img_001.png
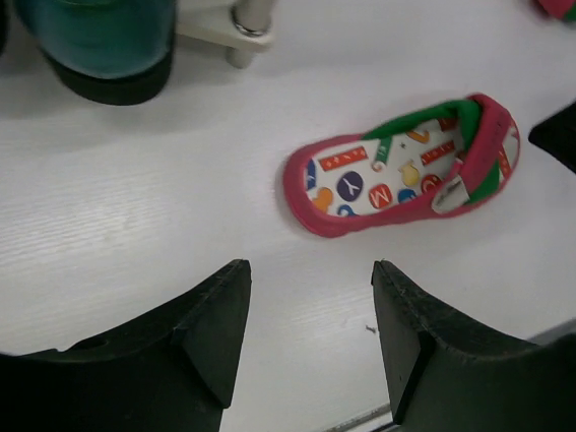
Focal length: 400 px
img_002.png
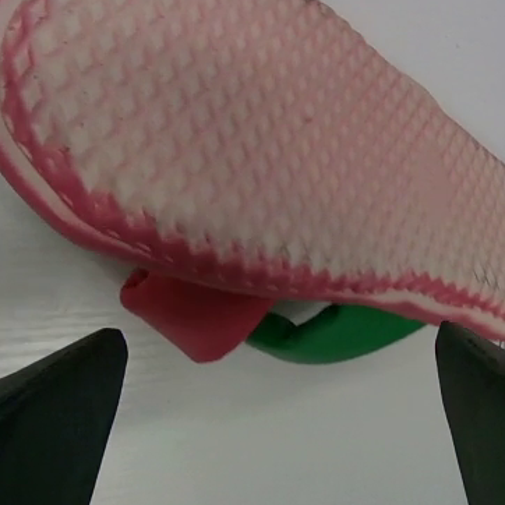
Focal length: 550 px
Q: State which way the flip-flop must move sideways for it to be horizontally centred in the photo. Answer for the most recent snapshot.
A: right
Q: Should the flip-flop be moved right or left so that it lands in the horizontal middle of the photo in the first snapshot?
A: left
